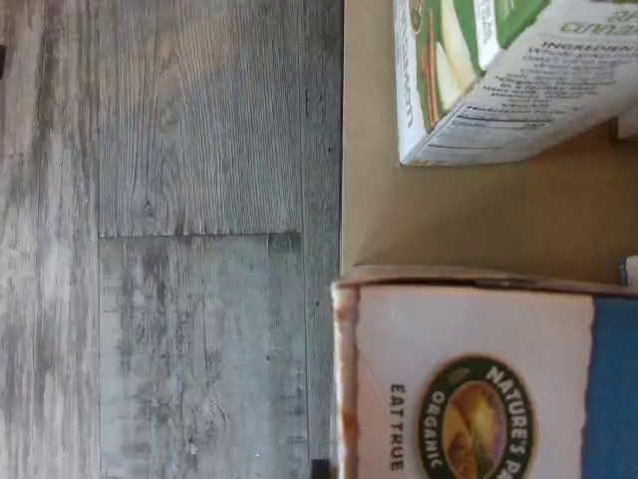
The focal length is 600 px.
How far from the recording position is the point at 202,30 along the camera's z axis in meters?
0.40

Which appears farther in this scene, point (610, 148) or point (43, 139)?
point (43, 139)

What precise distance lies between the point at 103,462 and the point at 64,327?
0.09m

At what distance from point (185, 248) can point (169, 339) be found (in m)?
0.06

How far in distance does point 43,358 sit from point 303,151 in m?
0.21

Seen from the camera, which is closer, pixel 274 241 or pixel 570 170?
pixel 570 170

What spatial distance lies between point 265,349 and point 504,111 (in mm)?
244

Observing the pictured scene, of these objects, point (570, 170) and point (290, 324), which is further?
point (290, 324)

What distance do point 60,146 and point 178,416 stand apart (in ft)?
0.63

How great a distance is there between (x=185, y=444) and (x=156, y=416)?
0.086 feet

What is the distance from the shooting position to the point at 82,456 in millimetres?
388

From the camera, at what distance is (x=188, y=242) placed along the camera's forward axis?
391 millimetres

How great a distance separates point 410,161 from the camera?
0.30m

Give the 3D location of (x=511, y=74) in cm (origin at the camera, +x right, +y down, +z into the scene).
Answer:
(4.8, -4.6, 15.7)

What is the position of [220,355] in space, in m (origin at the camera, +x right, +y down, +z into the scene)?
(-0.069, 0.068, 0.388)

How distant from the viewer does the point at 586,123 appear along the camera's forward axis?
218 millimetres

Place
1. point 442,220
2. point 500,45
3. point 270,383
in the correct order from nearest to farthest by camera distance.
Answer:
point 500,45, point 442,220, point 270,383

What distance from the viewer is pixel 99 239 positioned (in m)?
0.39

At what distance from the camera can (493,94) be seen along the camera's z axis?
0.17 m

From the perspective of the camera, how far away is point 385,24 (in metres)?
0.31

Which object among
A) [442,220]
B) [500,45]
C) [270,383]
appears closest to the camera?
[500,45]

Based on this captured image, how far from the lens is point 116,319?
389 millimetres

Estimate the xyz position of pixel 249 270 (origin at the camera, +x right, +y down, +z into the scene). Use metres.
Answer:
(-0.051, 0.013, 0.389)
